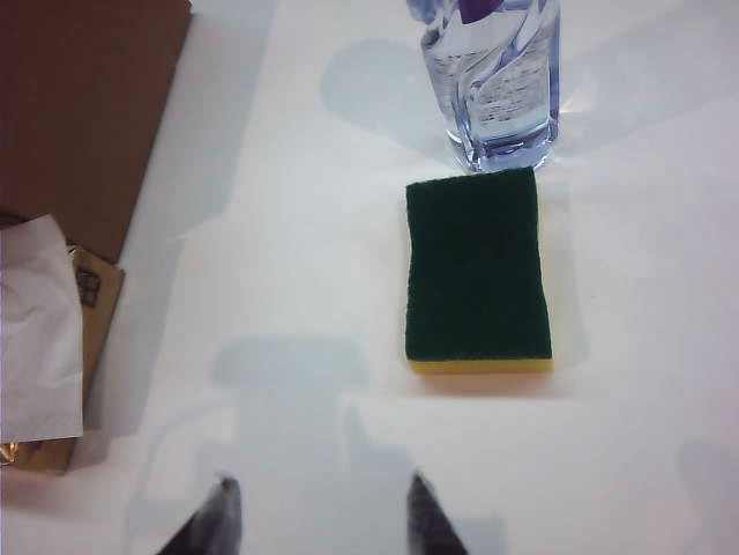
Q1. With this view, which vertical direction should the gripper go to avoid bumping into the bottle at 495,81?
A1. down

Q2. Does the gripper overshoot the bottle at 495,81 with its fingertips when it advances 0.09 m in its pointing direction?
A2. no

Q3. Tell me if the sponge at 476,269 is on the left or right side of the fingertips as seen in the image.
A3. right

